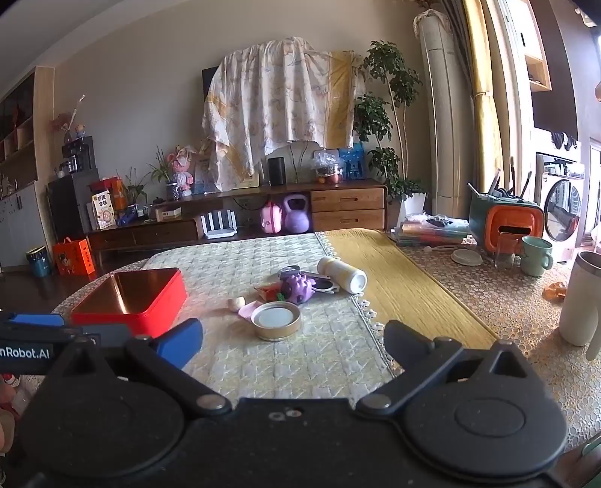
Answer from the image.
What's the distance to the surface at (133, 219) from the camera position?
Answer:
210.6 centimeters
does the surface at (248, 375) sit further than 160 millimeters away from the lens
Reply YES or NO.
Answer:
YES
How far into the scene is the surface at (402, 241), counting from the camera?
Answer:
71.4 centimeters
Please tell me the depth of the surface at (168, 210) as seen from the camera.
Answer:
198.9 centimeters
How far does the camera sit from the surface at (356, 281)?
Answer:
48.9 centimeters
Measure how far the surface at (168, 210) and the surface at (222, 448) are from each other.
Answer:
220.7 centimeters
